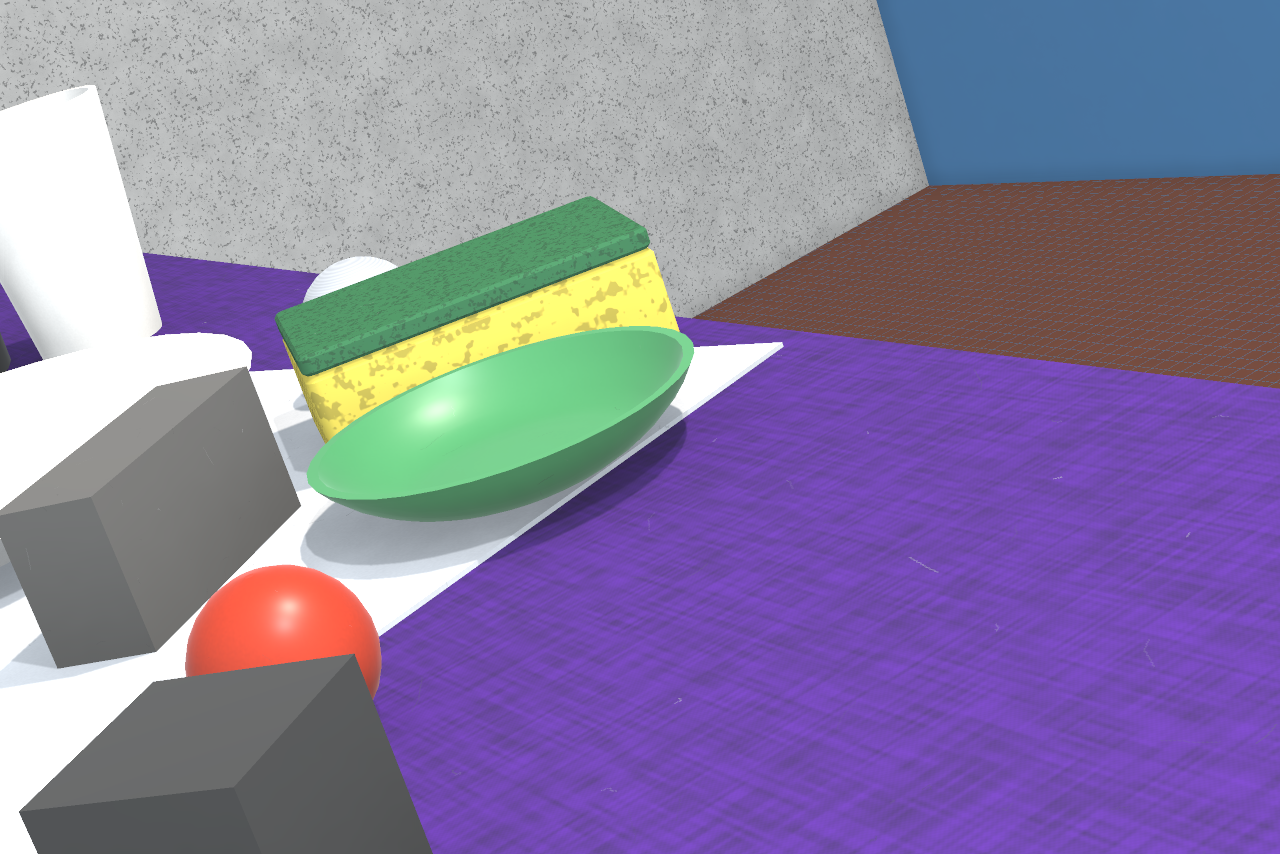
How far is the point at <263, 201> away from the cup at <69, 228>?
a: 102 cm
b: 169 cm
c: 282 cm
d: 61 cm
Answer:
c: 282 cm
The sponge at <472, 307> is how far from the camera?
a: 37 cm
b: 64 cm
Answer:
b: 64 cm
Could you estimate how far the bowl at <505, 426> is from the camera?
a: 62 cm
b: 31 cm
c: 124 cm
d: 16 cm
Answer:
a: 62 cm
